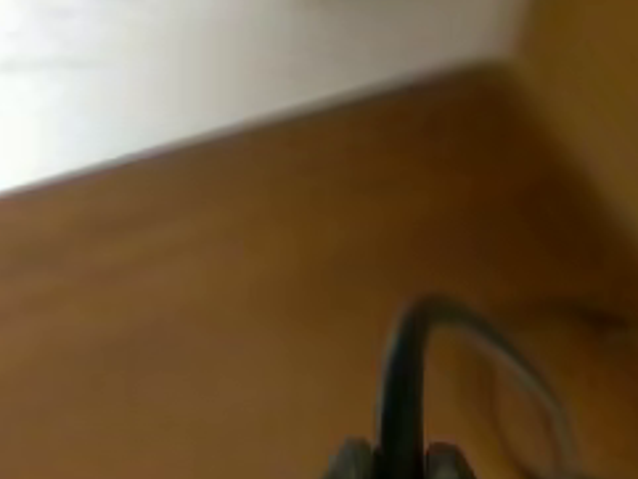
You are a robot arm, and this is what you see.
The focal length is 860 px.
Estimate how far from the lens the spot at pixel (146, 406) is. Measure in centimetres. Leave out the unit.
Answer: 63.4
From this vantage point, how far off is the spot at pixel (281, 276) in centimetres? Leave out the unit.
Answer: 70.2
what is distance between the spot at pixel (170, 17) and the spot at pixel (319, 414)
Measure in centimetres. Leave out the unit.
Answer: 31.3
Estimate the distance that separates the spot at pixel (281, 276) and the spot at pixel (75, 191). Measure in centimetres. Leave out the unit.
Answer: 18.6
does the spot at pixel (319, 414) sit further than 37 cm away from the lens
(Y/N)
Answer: Y.
